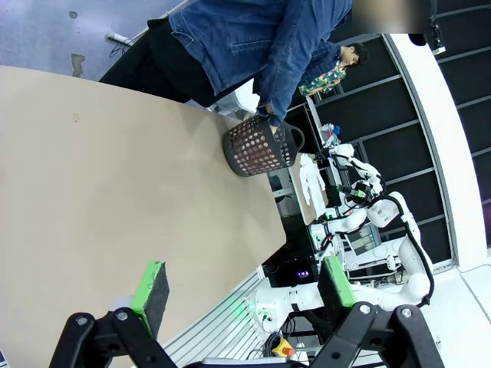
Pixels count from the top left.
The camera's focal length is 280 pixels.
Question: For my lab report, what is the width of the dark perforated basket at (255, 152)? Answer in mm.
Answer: 200

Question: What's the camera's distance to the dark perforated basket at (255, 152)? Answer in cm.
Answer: 96.1

